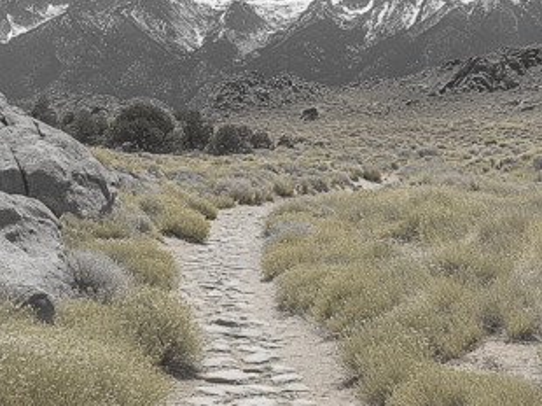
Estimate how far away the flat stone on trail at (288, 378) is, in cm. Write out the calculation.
Endpoints: (271, 379), (301, 376)
Real size ≈ 33.9 cm
Size in the image = √((301 − 271)² + (379 − 376)²) = 30 px
Focal length ≈ 500 px
Distance = focal length × real size ÷ size in the image = 500 × 33.9 ÷ 30 = 565.0 cm
